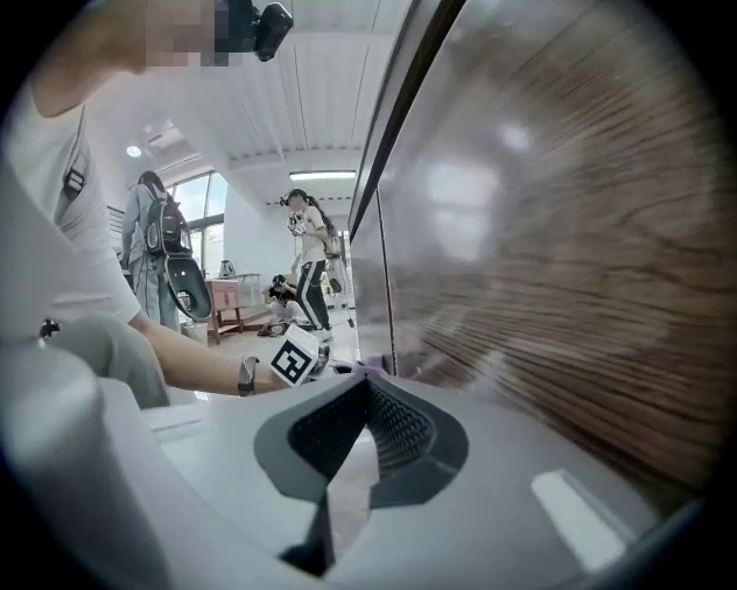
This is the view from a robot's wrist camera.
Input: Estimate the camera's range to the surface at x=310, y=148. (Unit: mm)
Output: Its depth is about 2310 millimeters.
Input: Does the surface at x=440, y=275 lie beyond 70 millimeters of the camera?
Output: Yes
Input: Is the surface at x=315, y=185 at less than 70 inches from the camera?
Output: No
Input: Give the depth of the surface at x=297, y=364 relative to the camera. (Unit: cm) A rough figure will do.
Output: It's roughly 25 centimeters from the lens.
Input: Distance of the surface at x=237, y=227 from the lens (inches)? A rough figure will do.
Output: Close to 152 inches.
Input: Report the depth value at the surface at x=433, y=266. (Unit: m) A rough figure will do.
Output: I'd say 0.13 meters.
